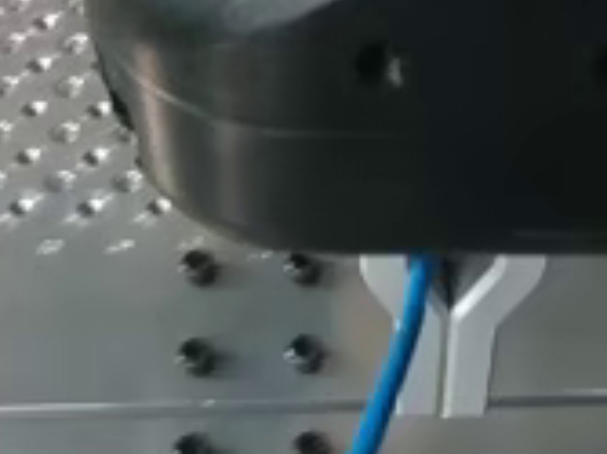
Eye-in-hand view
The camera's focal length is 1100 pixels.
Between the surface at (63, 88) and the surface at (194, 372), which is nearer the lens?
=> the surface at (194, 372)
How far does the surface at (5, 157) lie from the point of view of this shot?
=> 0.346 meters
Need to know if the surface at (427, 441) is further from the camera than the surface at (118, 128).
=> no
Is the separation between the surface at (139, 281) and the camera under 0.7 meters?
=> yes
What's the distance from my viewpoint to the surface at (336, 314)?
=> 0.312 meters
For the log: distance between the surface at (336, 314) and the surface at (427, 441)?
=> 0.047 meters
